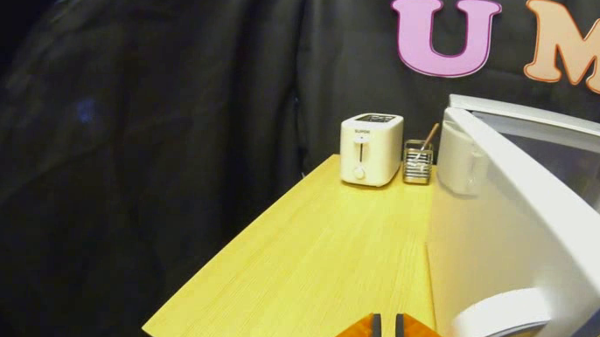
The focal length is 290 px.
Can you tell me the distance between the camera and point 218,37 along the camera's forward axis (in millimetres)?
589

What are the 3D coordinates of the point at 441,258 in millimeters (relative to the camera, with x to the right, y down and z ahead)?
(162, 121, 281)

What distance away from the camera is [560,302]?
0.052 m

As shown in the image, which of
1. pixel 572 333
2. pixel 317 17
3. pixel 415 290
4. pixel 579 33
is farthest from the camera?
pixel 317 17

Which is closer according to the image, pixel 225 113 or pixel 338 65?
pixel 225 113

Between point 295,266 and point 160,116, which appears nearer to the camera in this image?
point 295,266

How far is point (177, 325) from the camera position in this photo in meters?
0.295

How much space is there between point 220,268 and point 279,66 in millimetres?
662

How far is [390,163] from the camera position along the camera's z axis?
0.665 metres

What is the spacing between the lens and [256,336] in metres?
0.278

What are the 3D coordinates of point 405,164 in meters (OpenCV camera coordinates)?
(0.273, -0.015, 0.694)

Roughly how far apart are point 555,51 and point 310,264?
87.0 centimetres

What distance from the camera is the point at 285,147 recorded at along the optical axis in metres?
0.940

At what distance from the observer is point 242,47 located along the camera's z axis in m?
0.676

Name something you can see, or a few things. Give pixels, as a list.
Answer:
- microwave (574, 167)

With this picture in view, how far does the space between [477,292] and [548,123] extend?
12.03 inches

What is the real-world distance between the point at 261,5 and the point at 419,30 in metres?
0.468

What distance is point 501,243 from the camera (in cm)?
11.7
